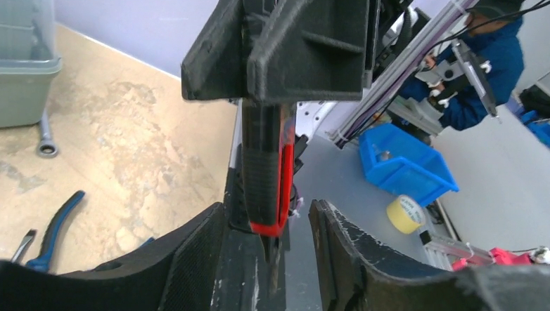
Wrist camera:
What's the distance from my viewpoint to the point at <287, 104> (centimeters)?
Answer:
12.5
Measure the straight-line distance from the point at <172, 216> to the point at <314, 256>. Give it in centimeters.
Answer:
24.8
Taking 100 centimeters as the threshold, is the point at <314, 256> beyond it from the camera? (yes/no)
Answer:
No.
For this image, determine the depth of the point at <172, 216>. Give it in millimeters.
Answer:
448
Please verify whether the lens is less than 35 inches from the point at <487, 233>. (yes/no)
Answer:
No.
